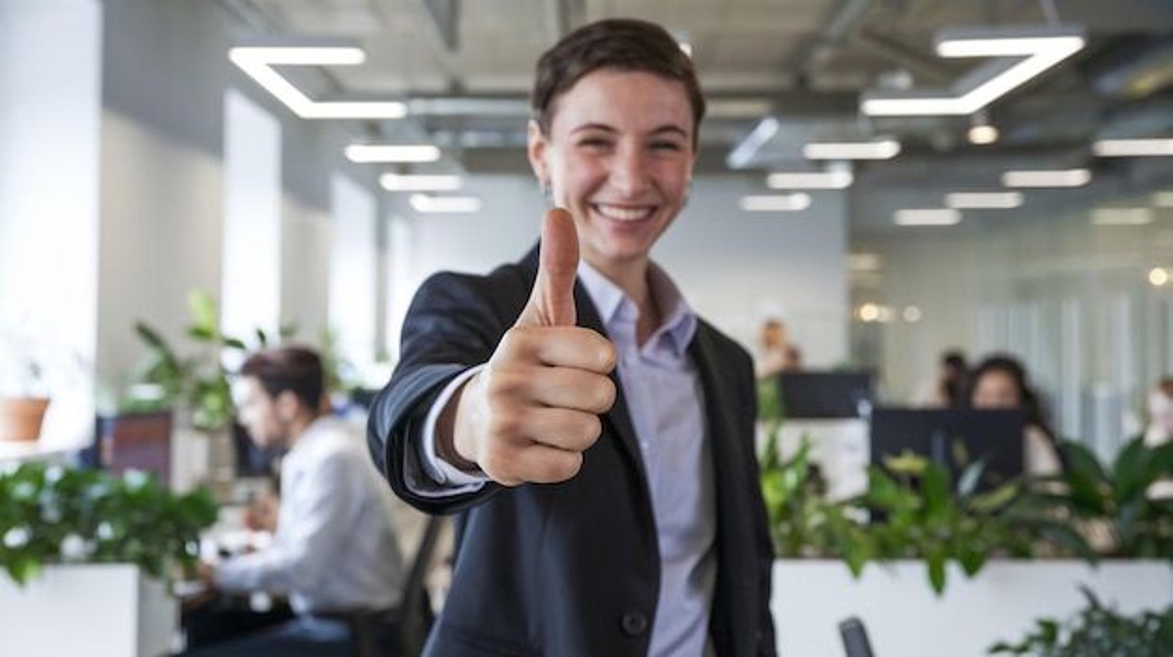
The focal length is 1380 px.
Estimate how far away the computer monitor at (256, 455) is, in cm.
651.4
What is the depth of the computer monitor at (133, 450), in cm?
486.3
